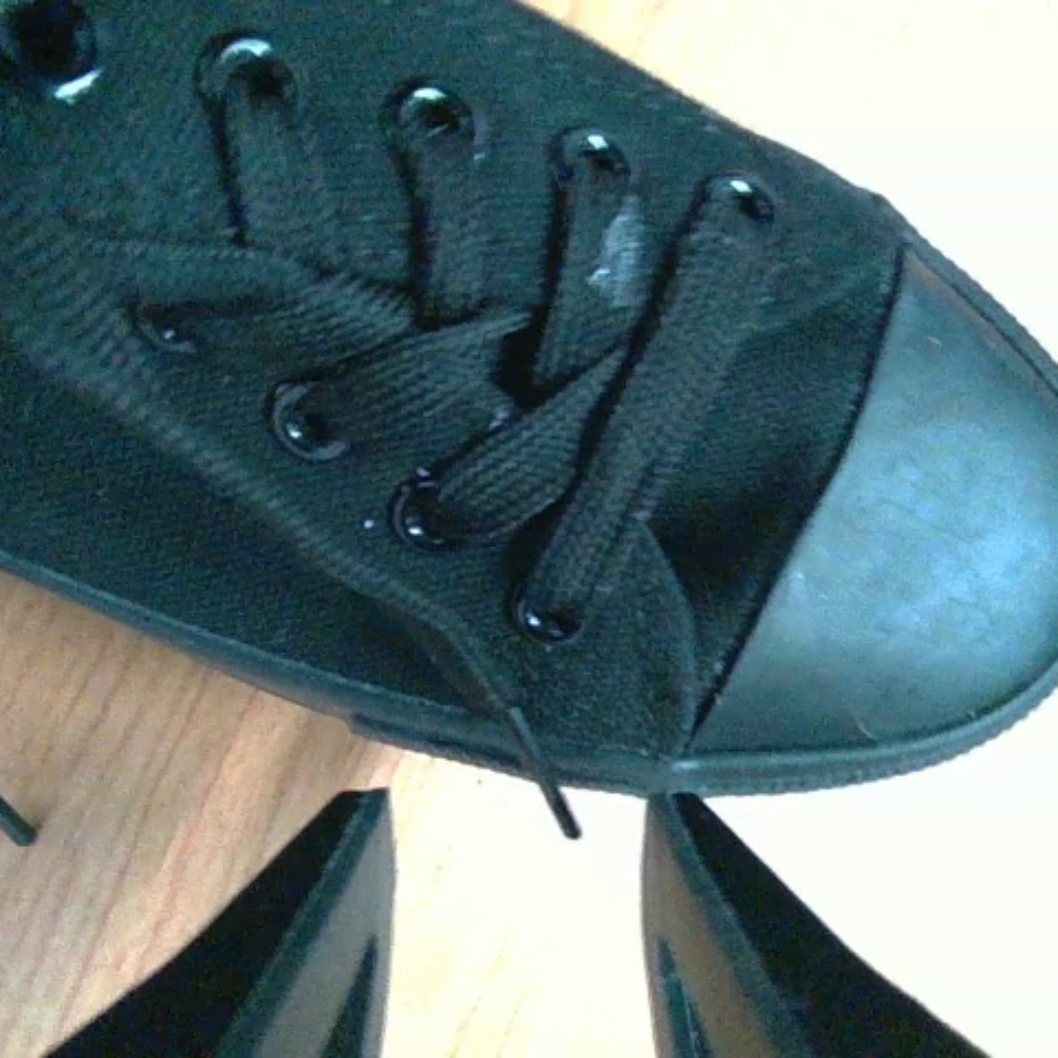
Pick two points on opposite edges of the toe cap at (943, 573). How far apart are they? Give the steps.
True size ~ 5.4 cm
Opposite edges: (854, 779), (1031, 370)
Apparent size = sqrt((1031 - 854)**2 + (779 - 370)**2) = 446 px
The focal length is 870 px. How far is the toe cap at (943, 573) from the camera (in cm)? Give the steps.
Depth = focal length * true size / apparent size = 870 * 5.4 / 446 = 10.5 cm
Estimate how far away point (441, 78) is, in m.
0.08
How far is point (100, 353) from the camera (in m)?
0.08
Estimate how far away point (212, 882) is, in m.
0.13
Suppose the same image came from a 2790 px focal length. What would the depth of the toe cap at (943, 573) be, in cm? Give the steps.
Depth = focal length * true size / apparent size = 2790 * 5.4 / 446 = 33.8 cm
